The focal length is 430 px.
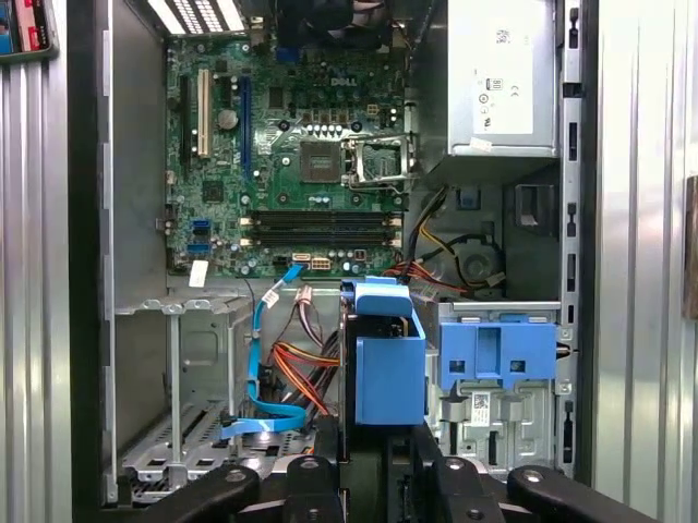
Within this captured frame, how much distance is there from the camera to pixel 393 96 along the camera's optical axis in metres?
0.442

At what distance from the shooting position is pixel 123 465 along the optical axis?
30.5 cm

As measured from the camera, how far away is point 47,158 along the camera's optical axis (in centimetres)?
45.5

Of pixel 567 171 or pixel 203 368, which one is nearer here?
pixel 567 171

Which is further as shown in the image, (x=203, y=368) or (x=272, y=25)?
(x=203, y=368)

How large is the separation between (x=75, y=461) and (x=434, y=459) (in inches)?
11.04

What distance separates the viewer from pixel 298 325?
45.7cm

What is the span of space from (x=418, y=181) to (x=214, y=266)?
22.3 cm

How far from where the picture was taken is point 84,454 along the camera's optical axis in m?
0.287

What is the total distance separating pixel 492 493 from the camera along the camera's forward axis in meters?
0.101

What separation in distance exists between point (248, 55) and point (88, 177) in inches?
9.13

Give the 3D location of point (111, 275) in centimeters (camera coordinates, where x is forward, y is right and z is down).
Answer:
(29.2, -16.2, 0.5)

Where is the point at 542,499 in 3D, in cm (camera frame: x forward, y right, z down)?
(9.8, 4.4, 5.3)

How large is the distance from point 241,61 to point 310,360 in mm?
309

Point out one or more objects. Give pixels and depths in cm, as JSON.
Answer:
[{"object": "blue bracket", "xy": [497, 355], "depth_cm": 30.0}]

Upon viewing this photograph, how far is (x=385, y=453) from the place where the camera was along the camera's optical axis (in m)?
0.132

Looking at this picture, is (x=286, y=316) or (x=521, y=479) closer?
(x=521, y=479)

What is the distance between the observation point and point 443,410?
30.4 centimetres
